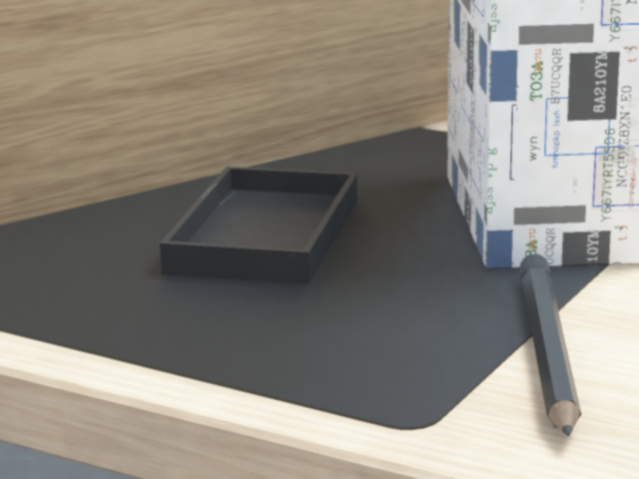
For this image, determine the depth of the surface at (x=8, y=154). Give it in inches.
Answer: 25.0 inches.
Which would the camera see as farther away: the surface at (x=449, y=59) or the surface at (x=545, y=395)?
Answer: The surface at (x=449, y=59).
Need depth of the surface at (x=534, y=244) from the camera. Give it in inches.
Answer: 23.0 inches.
